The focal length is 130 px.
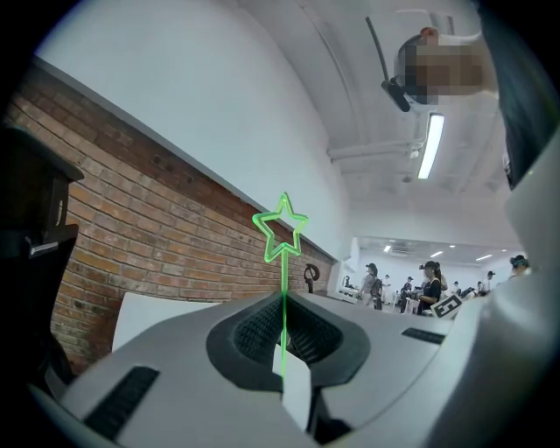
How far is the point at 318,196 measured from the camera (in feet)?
5.232

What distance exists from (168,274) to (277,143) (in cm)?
111.4

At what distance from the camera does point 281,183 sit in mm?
998

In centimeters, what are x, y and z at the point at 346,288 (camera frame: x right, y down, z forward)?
(210.1, 206.1, 385.7)

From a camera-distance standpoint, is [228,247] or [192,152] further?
[228,247]

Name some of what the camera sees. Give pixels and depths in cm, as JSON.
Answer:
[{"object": "green star stick", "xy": [282, 235], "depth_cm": 127.8}]

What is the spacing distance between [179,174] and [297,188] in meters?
0.928

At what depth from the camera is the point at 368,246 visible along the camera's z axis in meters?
6.059

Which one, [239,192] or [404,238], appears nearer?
[239,192]

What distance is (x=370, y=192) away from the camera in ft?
9.186

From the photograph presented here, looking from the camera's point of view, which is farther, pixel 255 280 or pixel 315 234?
pixel 315 234

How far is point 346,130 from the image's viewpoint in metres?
1.698

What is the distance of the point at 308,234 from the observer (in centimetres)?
141.7

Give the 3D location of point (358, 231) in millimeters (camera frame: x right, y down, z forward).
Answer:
(1774, 137, 2827)

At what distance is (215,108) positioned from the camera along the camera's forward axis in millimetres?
521

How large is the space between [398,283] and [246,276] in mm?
7304

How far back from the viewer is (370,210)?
279.8 cm

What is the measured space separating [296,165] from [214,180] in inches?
29.64
